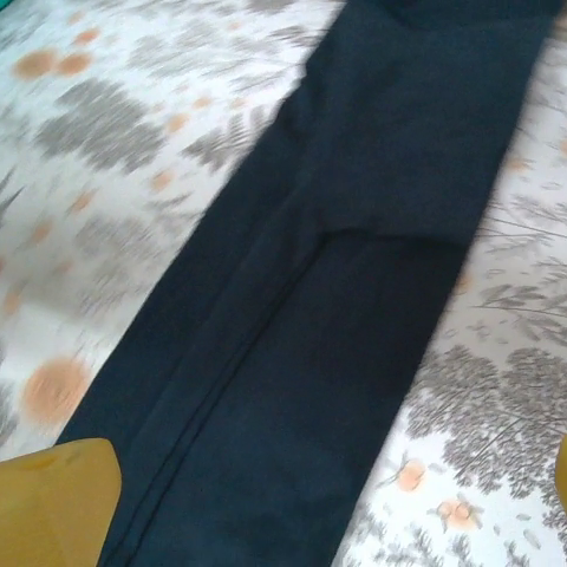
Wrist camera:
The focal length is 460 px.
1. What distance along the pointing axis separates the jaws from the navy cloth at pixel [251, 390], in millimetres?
144 mm
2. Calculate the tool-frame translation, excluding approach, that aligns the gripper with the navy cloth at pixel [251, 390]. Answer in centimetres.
Left: 4.6 cm; down: 9.5 cm
